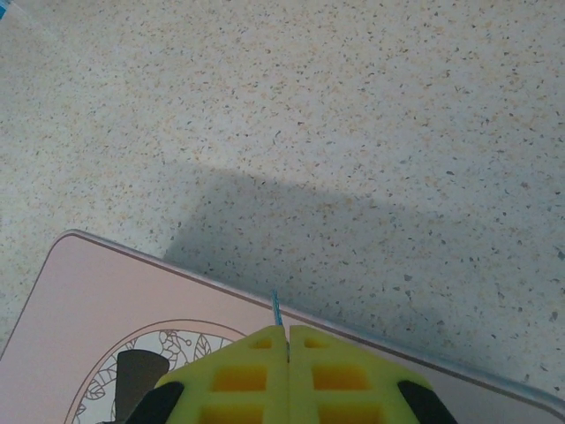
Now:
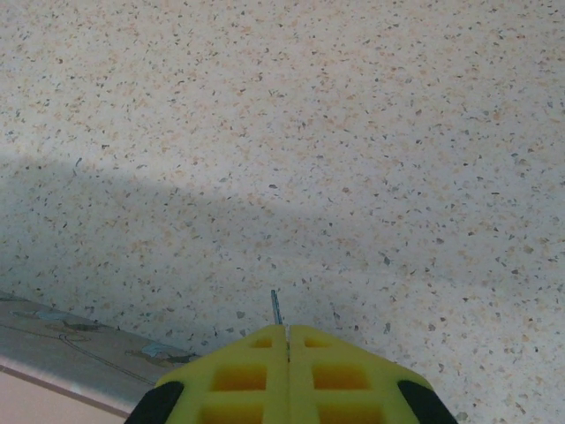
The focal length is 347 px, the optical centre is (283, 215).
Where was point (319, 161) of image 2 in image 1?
[499, 155]
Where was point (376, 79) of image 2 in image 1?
out of view
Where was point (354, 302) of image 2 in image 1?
[520, 287]
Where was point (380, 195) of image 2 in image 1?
[561, 194]
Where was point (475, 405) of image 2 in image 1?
out of view
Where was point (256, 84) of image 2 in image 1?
[443, 80]
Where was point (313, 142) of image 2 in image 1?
[495, 137]
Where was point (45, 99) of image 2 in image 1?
[254, 81]
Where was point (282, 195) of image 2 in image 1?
[458, 182]
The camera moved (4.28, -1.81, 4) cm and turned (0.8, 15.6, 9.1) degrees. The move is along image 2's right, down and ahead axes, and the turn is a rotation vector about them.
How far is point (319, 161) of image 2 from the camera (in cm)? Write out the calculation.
Same point in image 1: (499, 155)
Lens distortion: small
Corrected for the turn = (499, 155) rotated by (-0.8, -15.6, -9.1) degrees = (375, 144)
Disparity in x = 375 - 319 = 56 px
Pixels from centre = 375 - 283 = 92 px
Depth = (focal length · move right - pixels from centre · move ahead) / disparity = (347 · 4.28 - 92 · 4) / 56 = (1485.16 - 368) / 56 = 1117.16 / 56 = 19.9 cm
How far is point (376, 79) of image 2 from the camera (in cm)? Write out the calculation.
Same point in image 1: out of view, so can't triangulate
Estimated depth ≈ 20.1 cm
